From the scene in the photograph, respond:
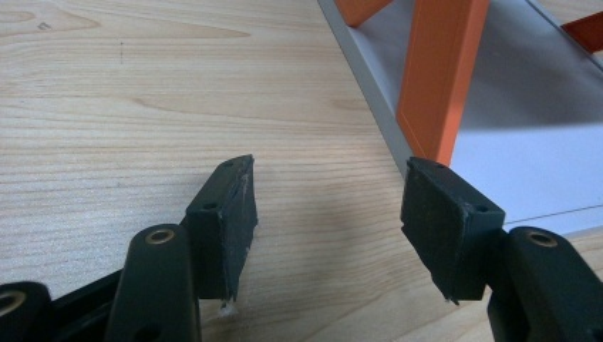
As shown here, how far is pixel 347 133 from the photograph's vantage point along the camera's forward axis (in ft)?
0.49

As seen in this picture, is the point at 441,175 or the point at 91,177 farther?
the point at 91,177

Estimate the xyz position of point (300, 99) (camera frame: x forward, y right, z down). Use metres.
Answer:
(0.154, 0.000, -0.036)

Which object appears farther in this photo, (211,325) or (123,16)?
(123,16)

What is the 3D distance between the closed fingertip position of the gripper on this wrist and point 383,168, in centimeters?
4.1

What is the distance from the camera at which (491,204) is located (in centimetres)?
7.2

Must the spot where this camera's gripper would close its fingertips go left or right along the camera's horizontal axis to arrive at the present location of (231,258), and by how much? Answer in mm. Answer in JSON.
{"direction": "left", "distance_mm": 26}

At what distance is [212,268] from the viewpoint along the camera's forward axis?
70 mm

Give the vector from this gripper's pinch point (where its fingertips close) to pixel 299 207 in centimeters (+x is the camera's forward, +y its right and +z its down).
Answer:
(0.6, -1.0, 0.7)

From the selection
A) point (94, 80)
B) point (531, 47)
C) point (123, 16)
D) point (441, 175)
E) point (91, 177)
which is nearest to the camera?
point (441, 175)

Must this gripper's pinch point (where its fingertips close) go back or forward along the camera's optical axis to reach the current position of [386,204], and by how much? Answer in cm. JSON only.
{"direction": "forward", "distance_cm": 1.8}

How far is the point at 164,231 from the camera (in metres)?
0.07

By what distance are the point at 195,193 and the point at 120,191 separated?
2.5 cm

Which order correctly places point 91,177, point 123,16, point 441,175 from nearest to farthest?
point 441,175
point 91,177
point 123,16

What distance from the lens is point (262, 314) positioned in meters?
0.10

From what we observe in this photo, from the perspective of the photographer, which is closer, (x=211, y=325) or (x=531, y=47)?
(x=211, y=325)

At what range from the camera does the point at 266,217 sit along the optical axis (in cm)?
11.4

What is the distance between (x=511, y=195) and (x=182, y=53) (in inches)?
6.78

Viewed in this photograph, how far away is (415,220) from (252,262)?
0.179ft

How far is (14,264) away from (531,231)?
0.13m

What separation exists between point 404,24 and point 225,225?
193 mm

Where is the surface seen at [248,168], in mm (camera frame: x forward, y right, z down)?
(90, -15, -1)

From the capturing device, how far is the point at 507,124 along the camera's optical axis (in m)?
0.18

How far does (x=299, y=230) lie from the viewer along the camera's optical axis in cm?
11.5

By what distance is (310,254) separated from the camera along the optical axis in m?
0.11

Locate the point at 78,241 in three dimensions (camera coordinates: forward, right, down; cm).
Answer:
(9.4, -6.8, 2.1)
